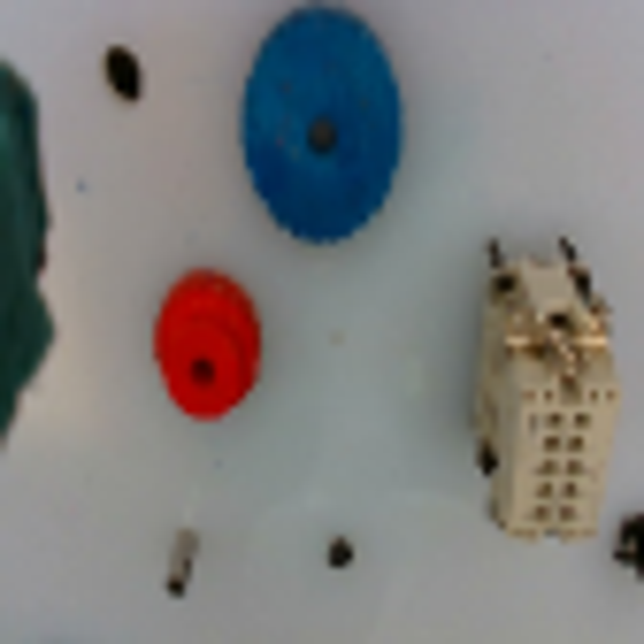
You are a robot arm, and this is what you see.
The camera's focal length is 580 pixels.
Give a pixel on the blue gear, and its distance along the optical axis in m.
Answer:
(318,118), 0.239m
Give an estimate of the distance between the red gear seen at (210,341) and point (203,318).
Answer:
roughly 0.012m
